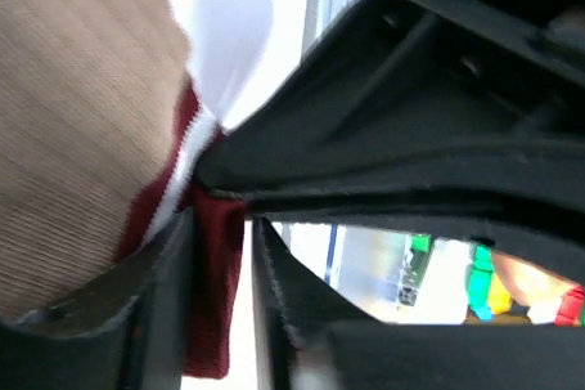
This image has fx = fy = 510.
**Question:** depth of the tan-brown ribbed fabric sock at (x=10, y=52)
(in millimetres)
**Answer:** 92 mm

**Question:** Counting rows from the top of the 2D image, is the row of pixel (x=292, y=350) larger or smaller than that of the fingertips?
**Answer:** larger

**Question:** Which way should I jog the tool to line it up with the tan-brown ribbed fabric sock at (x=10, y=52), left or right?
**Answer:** left

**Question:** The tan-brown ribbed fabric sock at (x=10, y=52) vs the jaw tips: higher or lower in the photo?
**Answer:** higher

